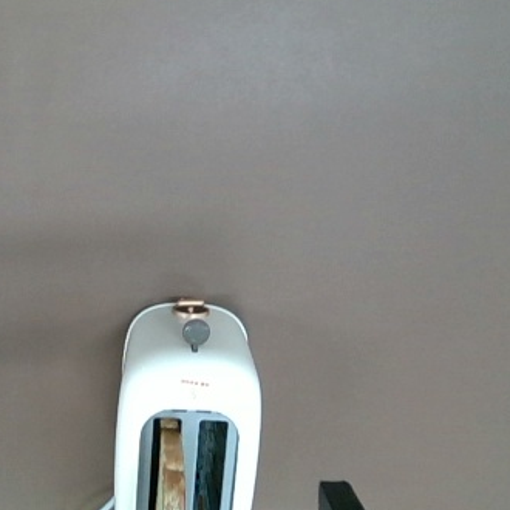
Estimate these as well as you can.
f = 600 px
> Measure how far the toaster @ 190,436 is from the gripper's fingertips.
0.384 meters
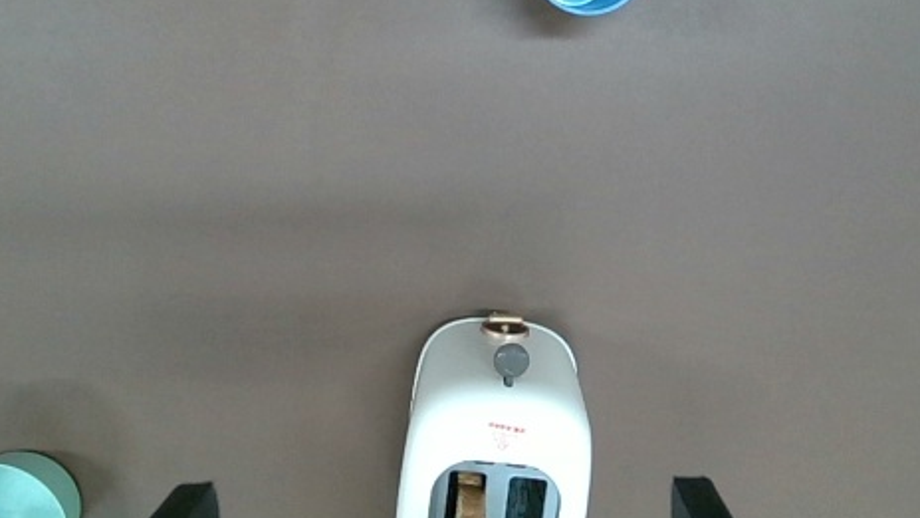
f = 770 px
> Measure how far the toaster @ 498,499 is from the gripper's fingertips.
0.385 meters
